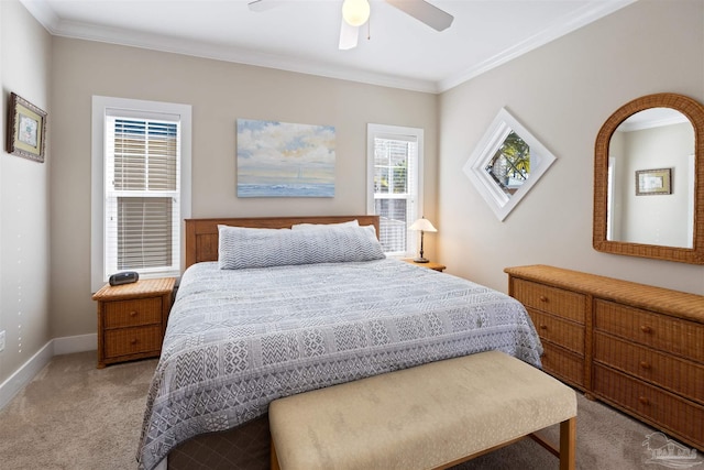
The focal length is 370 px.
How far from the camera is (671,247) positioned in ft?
7.36

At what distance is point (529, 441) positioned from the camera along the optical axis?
6.35ft

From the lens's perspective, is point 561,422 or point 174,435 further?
point 561,422

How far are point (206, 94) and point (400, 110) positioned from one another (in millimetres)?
2066

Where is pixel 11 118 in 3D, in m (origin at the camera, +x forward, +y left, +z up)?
(2.31, 2.14, 0.73)

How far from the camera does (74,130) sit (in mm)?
2979

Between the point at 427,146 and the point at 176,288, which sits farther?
the point at 427,146

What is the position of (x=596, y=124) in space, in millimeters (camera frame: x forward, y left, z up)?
(2662, -1771, 796)

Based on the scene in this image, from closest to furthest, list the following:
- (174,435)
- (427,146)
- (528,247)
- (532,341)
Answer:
1. (174,435)
2. (532,341)
3. (528,247)
4. (427,146)

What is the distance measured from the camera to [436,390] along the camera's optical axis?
1453 millimetres

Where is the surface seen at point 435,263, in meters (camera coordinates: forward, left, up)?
(4.25, -0.96, -0.33)

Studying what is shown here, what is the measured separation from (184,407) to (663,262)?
109 inches

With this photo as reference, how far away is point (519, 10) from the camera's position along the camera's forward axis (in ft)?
8.81

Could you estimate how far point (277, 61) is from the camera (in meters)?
3.55

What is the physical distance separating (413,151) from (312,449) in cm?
368

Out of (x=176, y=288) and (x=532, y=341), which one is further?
(x=176, y=288)

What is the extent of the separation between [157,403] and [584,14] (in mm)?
3496

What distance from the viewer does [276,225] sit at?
3.58 metres

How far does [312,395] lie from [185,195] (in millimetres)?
2518

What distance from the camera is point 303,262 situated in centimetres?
300

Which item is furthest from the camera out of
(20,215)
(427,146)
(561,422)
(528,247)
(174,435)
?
(427,146)

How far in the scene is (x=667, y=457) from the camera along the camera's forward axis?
5.90 ft

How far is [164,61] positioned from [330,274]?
2407mm
